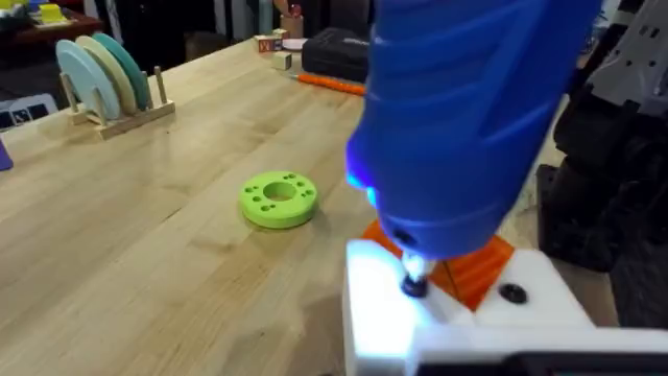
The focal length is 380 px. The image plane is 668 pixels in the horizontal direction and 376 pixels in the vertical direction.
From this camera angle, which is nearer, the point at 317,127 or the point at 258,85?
the point at 317,127

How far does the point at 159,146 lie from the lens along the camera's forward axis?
535 millimetres

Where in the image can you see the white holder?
(419,320)

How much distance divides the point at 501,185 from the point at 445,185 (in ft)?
0.058

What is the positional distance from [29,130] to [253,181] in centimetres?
36.2

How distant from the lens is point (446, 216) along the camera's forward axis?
11.7 centimetres

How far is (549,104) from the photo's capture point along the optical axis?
0.103 metres

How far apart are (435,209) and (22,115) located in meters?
1.766

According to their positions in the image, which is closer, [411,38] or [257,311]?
[411,38]

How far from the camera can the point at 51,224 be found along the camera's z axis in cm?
39.6

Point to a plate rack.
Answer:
(134, 122)

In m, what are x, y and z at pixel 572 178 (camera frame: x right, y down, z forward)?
(0.266, -0.015, 0.420)

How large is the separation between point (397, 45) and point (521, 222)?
0.426 m

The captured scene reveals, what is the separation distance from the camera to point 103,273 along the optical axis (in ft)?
1.146

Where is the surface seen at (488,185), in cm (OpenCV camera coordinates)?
(4.6, -0.2, 11.1)

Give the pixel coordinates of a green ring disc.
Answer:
(279,198)

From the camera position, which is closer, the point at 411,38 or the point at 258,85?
the point at 411,38

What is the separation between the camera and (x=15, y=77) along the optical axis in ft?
5.469

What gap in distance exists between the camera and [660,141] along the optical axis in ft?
1.128

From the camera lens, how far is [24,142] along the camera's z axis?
517 mm
